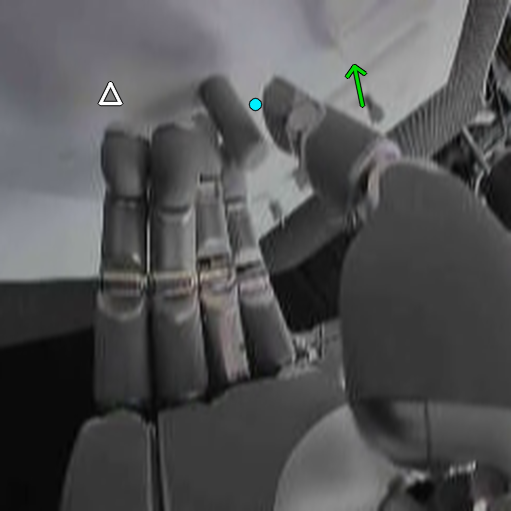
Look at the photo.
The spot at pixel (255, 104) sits 16.7 centimeters from the camera.
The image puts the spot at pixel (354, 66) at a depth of 17.7 centimeters.
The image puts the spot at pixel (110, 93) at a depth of 10.9 centimeters.
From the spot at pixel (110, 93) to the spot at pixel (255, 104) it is 8.9 centimeters.
